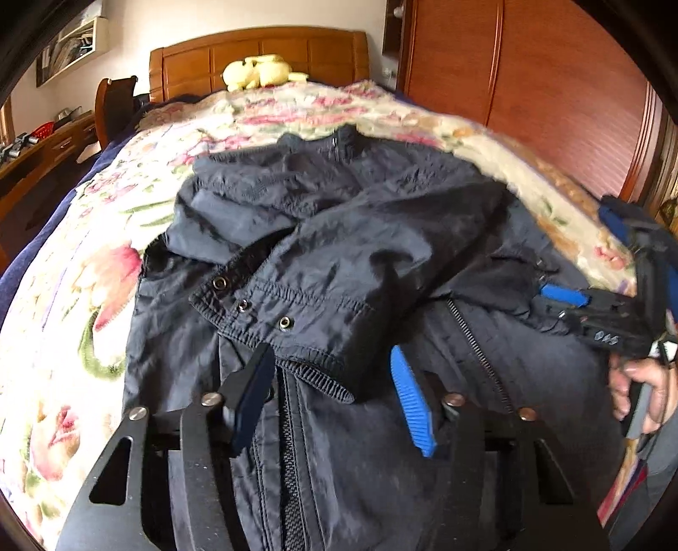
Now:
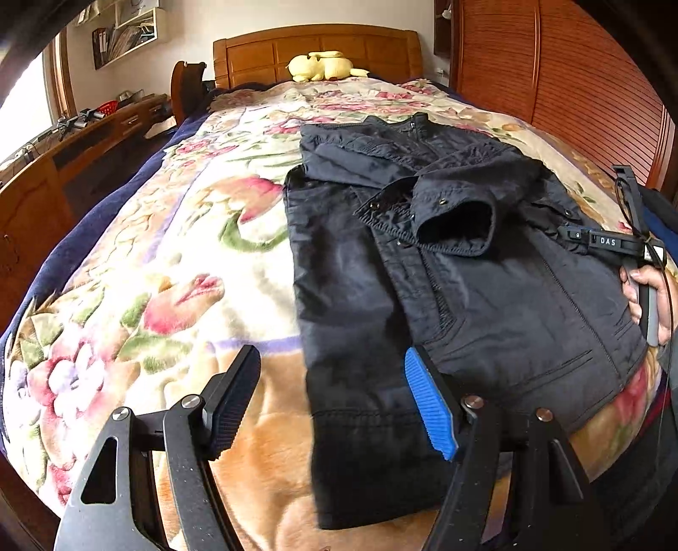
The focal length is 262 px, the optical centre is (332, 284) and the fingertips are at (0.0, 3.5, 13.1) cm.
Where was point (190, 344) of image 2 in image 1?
[63, 500]
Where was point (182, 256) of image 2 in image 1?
[52, 371]
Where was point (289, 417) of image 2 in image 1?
out of view
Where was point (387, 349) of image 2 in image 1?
out of view
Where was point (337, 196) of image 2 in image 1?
[192, 291]
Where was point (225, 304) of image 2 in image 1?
[79, 460]
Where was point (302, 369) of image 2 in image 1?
out of view
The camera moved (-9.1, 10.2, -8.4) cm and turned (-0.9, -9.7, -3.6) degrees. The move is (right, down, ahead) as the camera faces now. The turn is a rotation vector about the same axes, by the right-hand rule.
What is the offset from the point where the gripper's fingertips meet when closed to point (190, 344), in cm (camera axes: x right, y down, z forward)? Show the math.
Same point in image 1: (63, 500)
Lens distortion: too large to triangulate
Depth ≈ 17.4 cm
Right of the camera ≈ -10.8 cm
Down from the camera ≈ 4.6 cm
Offset = (right, down, depth) - fingertips = (-10.8, 4.6, 17.4) - (0.0, 3.5, 13.1) = (-10.8, 1.1, 4.3) cm
Would the fingertips close on that exact spot? no
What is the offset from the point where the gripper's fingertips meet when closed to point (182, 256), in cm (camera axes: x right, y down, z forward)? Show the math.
Same point in image 1: (52, 371)
Lens distortion: too large to triangulate
Depth ≈ 26.3 cm
Right of the camera ≈ -17.1 cm
Down from the camera ≈ -3.2 cm
Offset = (right, down, depth) - fingertips = (-17.1, -3.2, 26.3) - (0.0, 3.5, 13.1) = (-17.1, -6.7, 13.2) cm
Would the fingertips close on that exact spot? no
